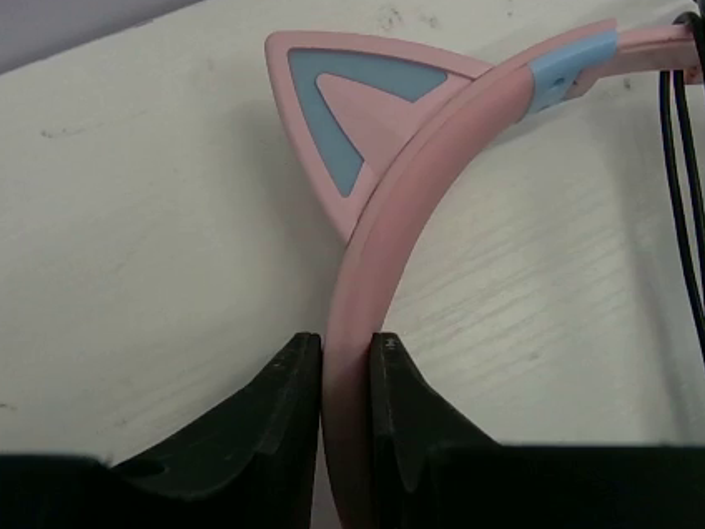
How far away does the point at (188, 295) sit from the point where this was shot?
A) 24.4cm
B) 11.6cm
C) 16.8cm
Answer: C)
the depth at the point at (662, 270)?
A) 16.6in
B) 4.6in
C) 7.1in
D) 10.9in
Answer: C)
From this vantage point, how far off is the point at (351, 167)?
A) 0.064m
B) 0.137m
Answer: B)
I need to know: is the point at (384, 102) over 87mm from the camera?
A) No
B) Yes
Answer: B)
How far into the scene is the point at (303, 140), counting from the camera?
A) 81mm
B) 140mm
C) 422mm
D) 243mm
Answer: B)
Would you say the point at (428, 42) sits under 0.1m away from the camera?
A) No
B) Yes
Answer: A)
